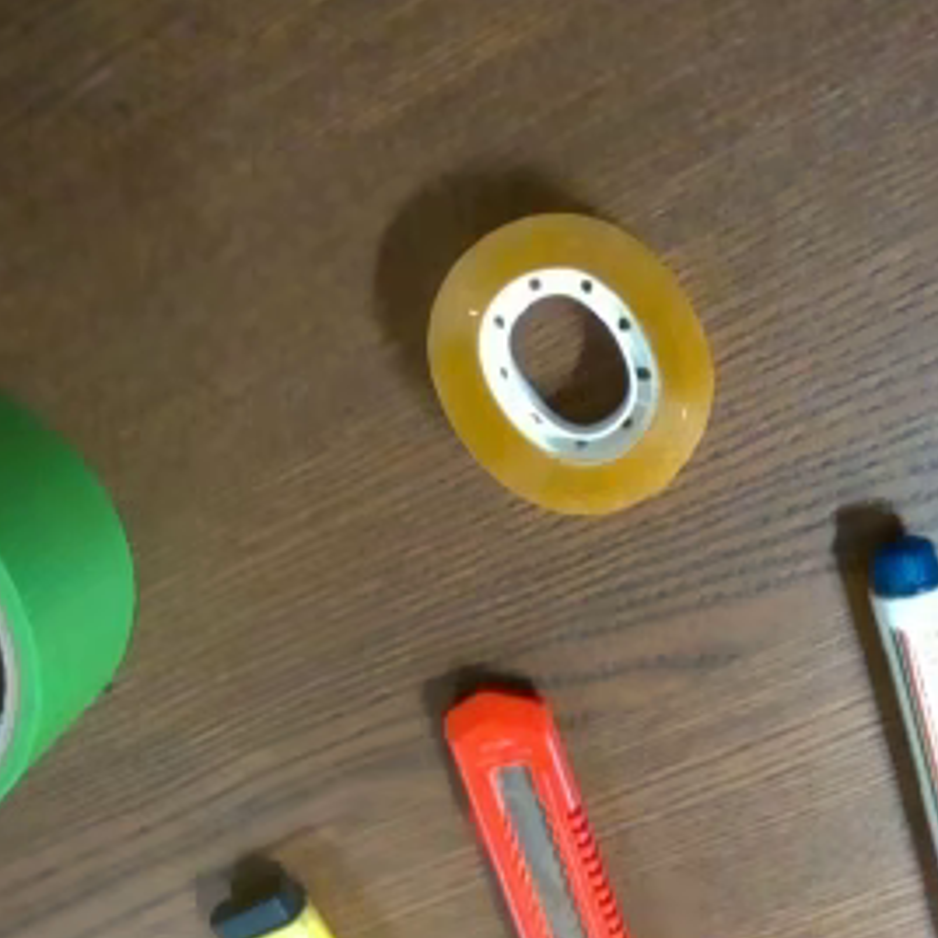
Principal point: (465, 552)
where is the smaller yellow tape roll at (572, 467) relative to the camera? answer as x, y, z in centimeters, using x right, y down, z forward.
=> [2.1, -1.7, 22.4]
